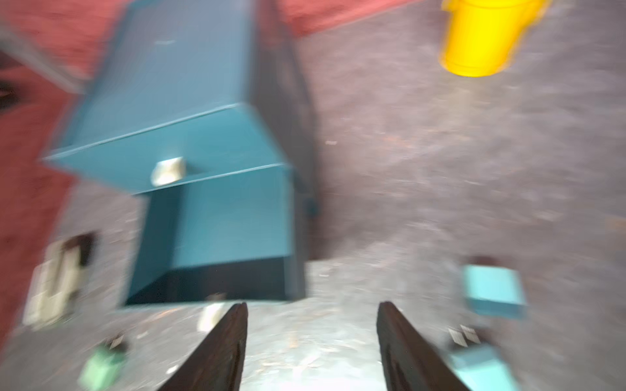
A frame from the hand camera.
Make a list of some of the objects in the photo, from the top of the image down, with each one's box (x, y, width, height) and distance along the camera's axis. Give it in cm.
- yellow bucket: [441, 0, 108, 77]; 29.5 cm
- blue drawer cabinet: [46, 0, 271, 306]; 14.8 cm
- beige plastic object: [151, 157, 35, 30]; 18.3 cm
- light blue cube: [464, 265, 62, 54]; 22.7 cm
- green block: [79, 343, 47, 48]; 31.8 cm
- light blue cube: [450, 344, 69, 47]; 20.5 cm

